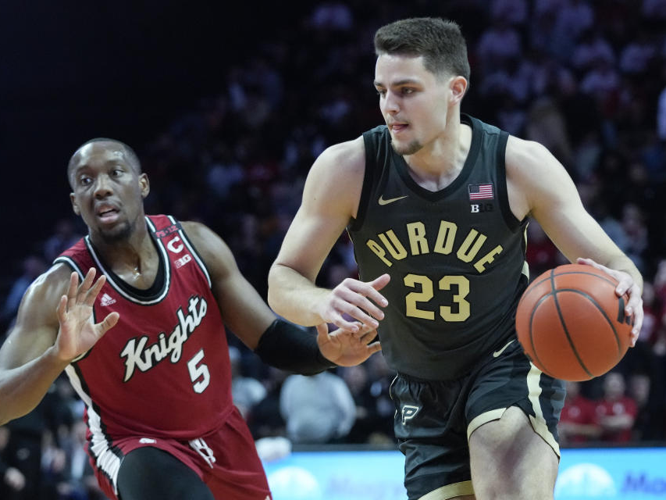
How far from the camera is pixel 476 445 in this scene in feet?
11.8

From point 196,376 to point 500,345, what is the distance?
56.9 inches

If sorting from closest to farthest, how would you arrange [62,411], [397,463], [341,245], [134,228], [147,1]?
1. [134,228]
2. [397,463]
3. [62,411]
4. [341,245]
5. [147,1]

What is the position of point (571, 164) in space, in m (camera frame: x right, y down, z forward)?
(2.73, -0.98, 11.05)

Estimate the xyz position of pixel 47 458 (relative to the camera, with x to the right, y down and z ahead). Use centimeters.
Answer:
(-288, 210, 967)

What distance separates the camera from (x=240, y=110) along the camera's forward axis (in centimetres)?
1446

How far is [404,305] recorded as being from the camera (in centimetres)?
391

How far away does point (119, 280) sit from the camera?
14.6 feet

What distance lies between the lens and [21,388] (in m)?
3.99

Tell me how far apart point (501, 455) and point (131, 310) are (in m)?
1.83

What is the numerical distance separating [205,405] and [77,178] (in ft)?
4.00

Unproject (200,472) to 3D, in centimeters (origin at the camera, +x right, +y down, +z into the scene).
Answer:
(-59, 99, 429)

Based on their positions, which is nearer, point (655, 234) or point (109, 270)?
point (109, 270)

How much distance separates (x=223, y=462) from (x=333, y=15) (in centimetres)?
1125

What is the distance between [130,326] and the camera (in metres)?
4.37

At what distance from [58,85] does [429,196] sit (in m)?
12.8

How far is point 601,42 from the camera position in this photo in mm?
12026

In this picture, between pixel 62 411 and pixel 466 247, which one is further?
pixel 62 411

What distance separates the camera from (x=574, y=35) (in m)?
12.4

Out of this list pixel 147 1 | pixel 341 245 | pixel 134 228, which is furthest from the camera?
pixel 147 1

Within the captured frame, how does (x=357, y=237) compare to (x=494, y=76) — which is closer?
(x=357, y=237)

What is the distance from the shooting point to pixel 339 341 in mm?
4223

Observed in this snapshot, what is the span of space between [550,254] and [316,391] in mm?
2755
